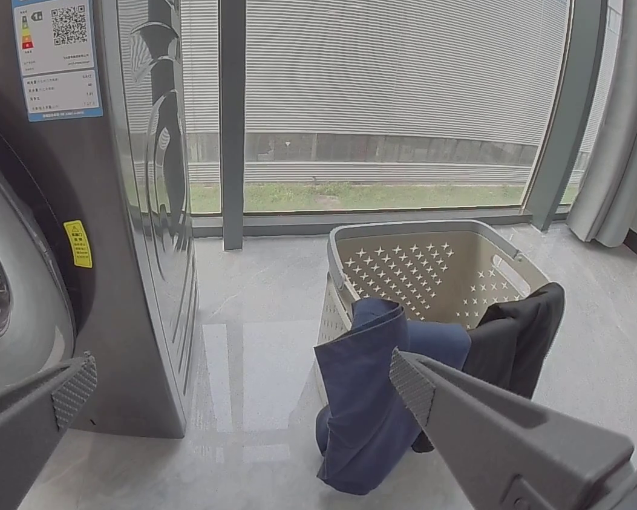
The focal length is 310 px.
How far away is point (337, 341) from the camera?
0.378 m

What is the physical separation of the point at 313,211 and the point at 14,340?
106.4cm

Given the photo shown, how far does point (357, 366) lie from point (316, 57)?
913mm

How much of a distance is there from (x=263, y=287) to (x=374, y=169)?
2.051 feet

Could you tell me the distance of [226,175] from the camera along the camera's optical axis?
87.8 cm

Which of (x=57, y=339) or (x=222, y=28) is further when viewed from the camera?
(x=222, y=28)

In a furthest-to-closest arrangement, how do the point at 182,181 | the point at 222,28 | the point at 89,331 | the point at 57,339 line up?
the point at 222,28
the point at 182,181
the point at 89,331
the point at 57,339

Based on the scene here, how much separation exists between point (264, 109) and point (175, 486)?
40.17 inches

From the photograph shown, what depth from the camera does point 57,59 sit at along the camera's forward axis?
0.143 m

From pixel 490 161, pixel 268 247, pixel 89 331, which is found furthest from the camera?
pixel 490 161

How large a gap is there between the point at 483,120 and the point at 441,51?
14.23 inches

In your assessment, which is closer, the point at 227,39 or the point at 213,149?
the point at 227,39

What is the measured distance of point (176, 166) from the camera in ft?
1.471

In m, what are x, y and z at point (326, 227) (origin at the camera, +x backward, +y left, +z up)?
(-1.185, -0.032, 0.102)

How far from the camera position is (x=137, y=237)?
259 mm

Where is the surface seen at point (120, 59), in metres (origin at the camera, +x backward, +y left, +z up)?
(-0.179, 0.147, 0.149)

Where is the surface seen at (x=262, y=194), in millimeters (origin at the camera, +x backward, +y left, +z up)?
(-1131, 201, 221)

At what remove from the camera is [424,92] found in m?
1.063

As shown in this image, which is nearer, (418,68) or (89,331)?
(89,331)

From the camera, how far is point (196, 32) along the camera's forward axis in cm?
70.4

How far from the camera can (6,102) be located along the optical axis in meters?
0.144

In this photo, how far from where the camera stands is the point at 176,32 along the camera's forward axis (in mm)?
389

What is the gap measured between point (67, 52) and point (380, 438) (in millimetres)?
561
